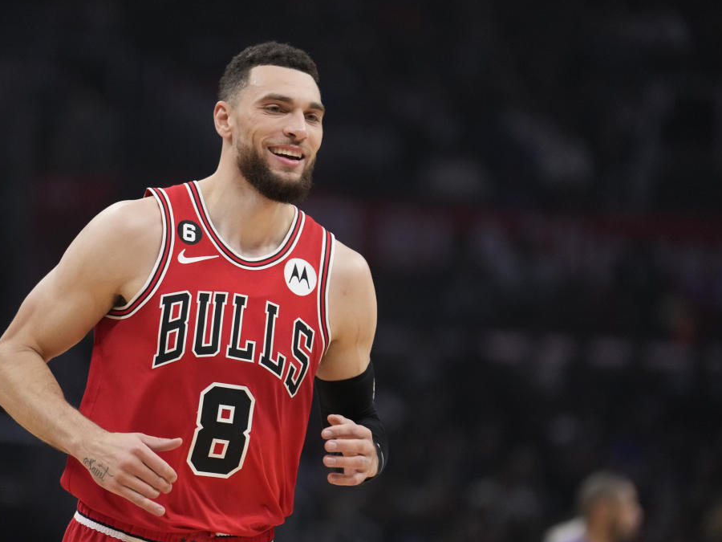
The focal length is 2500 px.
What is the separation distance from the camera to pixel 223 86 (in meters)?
7.13

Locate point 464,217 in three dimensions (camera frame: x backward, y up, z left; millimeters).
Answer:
(-32821, 704, -1361)

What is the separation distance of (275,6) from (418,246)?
321 inches

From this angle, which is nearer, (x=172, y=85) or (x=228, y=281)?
(x=228, y=281)

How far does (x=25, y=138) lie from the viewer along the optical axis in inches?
1306

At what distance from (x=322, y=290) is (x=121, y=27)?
105 ft

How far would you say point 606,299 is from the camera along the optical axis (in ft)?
104

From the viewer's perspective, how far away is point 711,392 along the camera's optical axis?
100ft

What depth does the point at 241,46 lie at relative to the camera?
126 feet

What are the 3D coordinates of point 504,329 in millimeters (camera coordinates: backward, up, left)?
(-31818, -744, -1819)

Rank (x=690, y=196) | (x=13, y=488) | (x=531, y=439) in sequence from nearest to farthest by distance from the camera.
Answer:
(x=13, y=488) → (x=531, y=439) → (x=690, y=196)

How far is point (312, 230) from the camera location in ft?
23.8

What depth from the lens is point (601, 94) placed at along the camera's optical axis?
39.0 metres

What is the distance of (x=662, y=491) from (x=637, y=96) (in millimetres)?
11666

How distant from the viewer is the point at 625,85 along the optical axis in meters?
39.0

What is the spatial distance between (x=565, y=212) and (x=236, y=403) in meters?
26.4

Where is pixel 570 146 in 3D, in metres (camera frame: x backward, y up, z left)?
(-38.49, 1.91, -3.22)

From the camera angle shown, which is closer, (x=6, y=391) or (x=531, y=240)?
(x=6, y=391)

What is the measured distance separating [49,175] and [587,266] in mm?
7093

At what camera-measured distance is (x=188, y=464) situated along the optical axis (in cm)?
651

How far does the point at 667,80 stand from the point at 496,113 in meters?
2.70

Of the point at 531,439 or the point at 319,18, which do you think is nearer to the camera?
the point at 531,439

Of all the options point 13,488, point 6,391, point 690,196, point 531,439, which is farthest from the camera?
point 690,196
